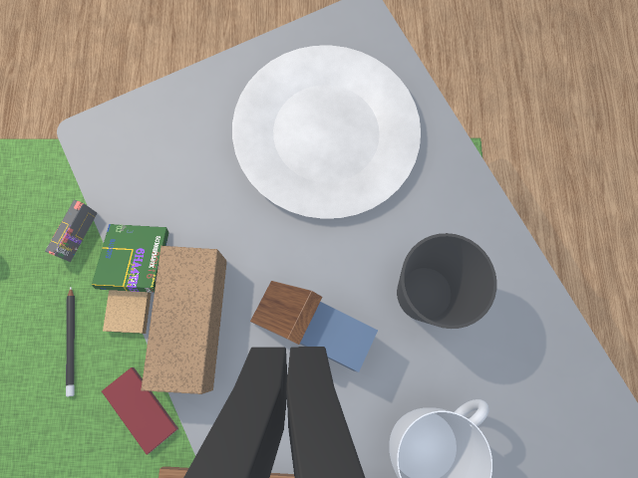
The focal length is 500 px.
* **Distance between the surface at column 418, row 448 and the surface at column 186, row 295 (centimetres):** 28.7
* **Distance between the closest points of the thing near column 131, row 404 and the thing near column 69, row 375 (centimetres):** 3.0
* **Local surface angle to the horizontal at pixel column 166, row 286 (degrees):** 0
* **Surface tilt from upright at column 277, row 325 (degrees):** 32
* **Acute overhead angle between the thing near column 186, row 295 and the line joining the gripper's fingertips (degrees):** 86
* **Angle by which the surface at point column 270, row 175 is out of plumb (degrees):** 78
